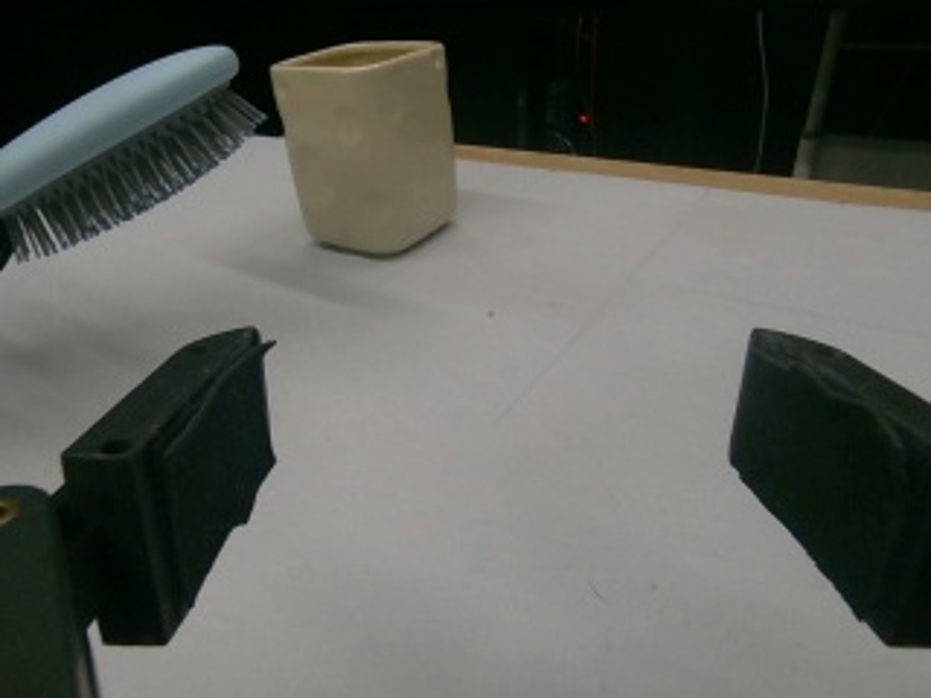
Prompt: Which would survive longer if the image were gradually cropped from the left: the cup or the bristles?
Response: the cup

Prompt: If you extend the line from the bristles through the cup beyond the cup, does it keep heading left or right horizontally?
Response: right

